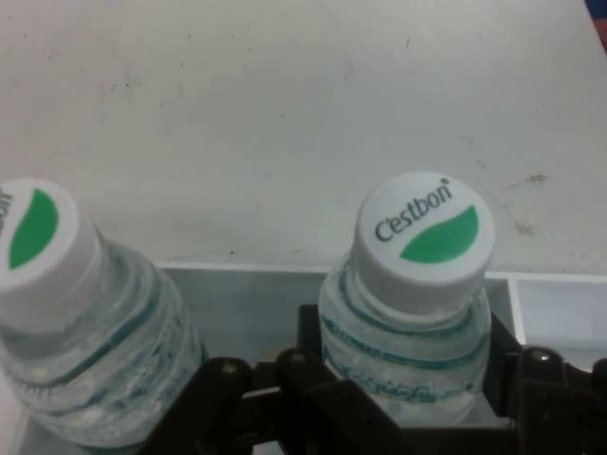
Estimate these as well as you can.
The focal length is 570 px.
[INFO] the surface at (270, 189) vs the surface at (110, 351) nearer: The surface at (110, 351).
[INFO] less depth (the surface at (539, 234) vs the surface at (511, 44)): The surface at (539, 234).
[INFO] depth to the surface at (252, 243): 352 mm.
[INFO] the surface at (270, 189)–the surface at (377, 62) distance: 139 mm.
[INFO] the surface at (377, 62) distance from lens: 432 mm.
